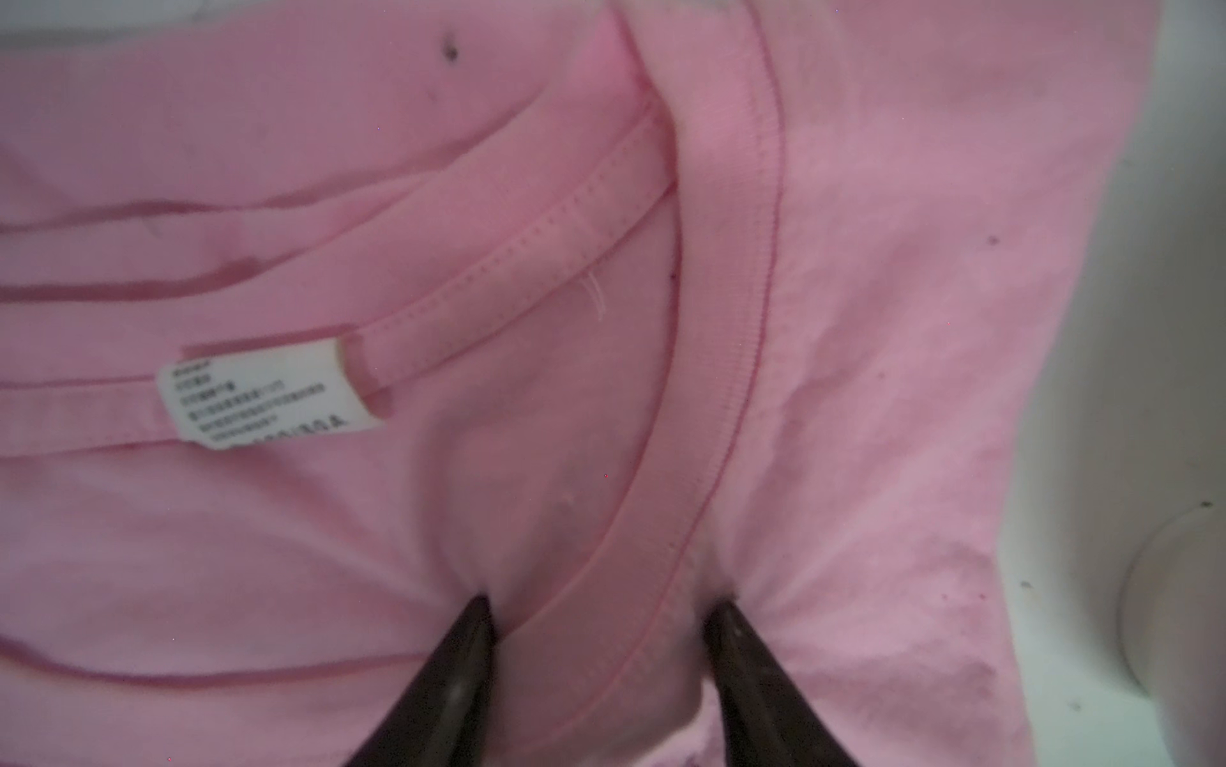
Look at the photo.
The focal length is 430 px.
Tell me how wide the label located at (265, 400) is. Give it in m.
0.016m.
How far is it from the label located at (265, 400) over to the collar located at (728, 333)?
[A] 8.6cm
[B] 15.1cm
[A]
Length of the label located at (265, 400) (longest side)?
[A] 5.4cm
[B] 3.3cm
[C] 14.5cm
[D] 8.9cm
[B]
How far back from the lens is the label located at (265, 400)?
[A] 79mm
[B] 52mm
[A]
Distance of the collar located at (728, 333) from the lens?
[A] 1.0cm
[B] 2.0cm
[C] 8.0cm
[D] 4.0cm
[C]
